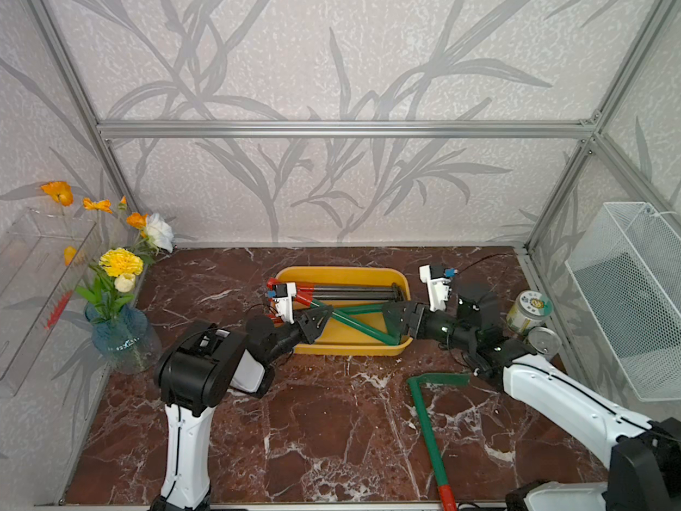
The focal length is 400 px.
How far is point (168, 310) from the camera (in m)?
1.087
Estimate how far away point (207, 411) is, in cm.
59.0
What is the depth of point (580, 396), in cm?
51.1
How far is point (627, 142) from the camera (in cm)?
90.1
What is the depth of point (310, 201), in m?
1.162
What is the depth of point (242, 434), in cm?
87.4
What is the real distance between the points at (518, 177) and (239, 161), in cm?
76.0
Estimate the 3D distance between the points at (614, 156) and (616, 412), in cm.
67.9
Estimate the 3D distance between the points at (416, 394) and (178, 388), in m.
0.550
